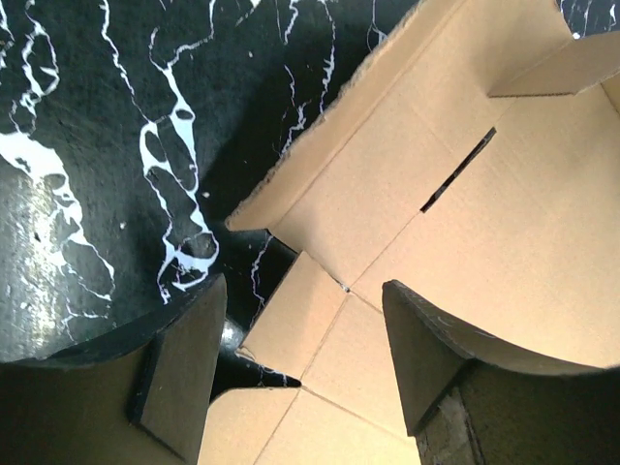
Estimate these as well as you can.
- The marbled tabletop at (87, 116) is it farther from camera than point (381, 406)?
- No
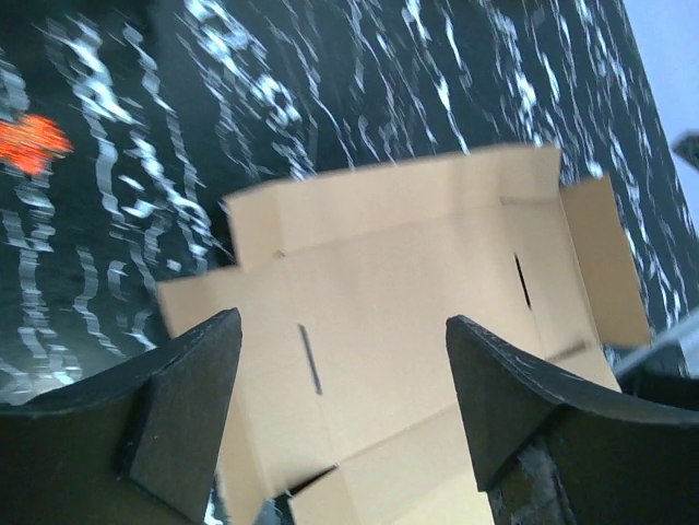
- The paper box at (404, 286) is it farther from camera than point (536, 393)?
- Yes
